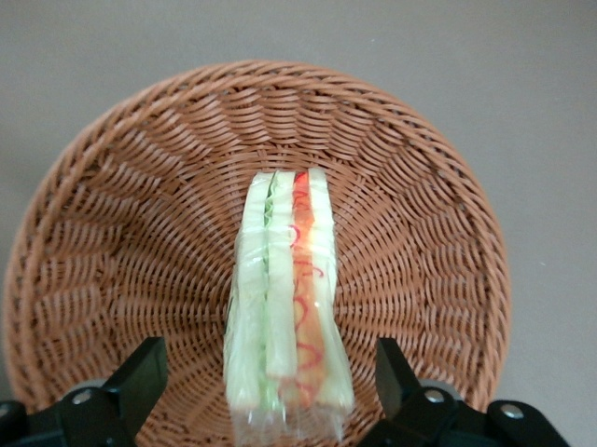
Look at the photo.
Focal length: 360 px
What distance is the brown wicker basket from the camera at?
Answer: 24.2 cm
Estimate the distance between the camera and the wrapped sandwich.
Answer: 13.6 cm
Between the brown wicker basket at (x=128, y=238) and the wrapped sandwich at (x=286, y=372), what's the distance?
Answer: 16.0 cm
